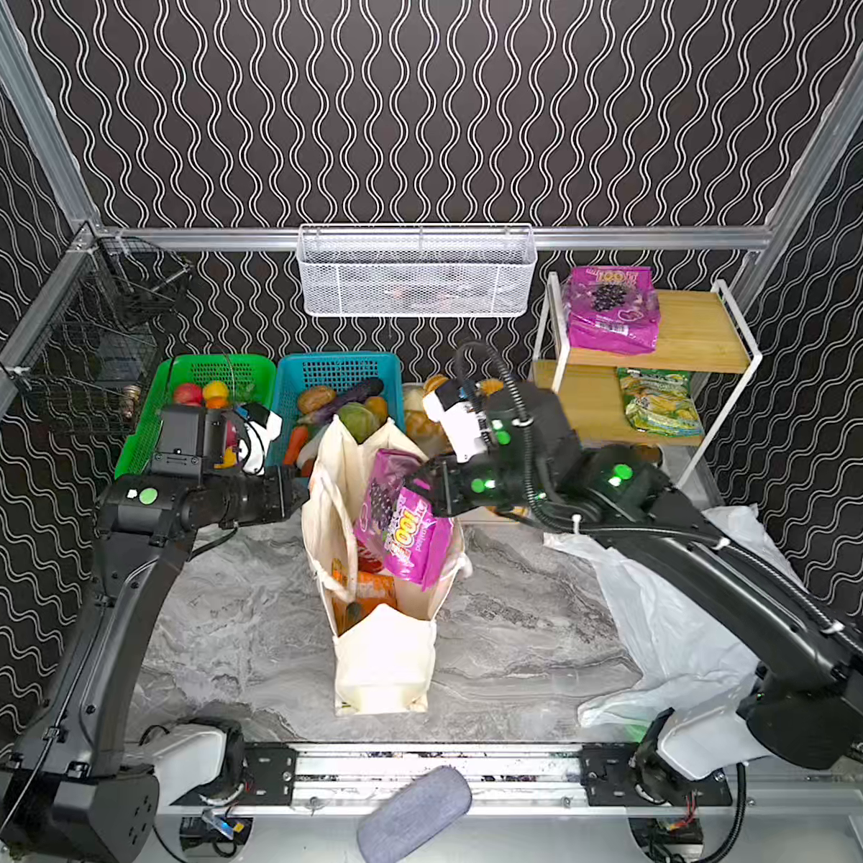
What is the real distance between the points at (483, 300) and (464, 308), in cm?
3.6
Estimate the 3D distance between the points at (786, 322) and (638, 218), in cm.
31.3
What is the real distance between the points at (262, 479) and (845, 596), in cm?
84.5
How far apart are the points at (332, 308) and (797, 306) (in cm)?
78.5
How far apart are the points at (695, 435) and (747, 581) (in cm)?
58.4
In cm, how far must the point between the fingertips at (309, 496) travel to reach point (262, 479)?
10.2
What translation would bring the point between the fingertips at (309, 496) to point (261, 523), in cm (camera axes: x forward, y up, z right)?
-9.1, -2.4, -4.1
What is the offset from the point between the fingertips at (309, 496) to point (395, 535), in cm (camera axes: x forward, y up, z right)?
-5.2, -4.4, 11.5
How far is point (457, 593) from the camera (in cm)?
93.7
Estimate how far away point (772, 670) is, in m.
0.441
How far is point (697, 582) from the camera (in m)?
0.442
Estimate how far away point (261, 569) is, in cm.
96.9
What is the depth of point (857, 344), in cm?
77.8
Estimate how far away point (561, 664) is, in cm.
86.5
